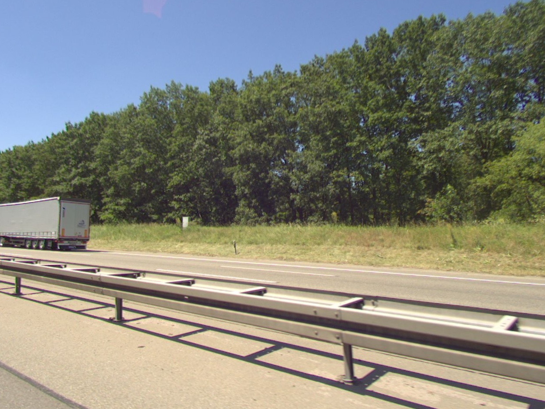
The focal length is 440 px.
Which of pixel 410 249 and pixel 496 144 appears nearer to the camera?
pixel 410 249

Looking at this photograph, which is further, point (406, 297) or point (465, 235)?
point (465, 235)

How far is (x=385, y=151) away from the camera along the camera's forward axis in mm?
39962

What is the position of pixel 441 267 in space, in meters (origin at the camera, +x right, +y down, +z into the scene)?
(8.35, 3.03, 21.97)

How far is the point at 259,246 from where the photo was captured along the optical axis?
31180 mm

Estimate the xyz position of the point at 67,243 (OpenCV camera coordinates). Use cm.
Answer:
(-1541, 282, 3192)

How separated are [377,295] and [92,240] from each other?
1060 inches

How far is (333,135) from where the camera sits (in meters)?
41.8

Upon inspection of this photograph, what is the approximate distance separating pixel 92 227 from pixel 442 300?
28.2 meters

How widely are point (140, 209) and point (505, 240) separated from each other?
52.7 m

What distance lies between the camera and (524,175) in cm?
2930

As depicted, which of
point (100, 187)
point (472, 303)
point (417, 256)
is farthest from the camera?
point (100, 187)

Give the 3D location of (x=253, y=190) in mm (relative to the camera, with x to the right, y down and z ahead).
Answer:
(-2084, -1460, 47361)

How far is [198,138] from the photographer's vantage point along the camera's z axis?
5509cm

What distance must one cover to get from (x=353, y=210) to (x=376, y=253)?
63.1 feet

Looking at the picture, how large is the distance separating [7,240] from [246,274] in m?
31.6

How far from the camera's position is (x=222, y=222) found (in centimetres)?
5840

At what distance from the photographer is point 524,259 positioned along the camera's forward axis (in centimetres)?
2103

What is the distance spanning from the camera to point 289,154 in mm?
50516

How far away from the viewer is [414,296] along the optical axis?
36.6 feet

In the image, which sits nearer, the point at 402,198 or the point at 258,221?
the point at 402,198

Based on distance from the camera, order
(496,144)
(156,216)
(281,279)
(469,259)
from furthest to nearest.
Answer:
1. (156,216)
2. (496,144)
3. (469,259)
4. (281,279)

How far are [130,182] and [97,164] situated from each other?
19.1 feet
